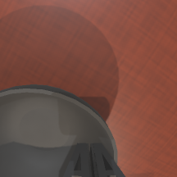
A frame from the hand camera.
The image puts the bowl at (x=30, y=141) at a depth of 22 centimeters.
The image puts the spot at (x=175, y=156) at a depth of 25 centimeters.
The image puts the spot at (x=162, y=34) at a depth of 19 centimeters.
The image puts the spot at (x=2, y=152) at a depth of 21 centimeters.
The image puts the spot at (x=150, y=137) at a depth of 24 centimeters.
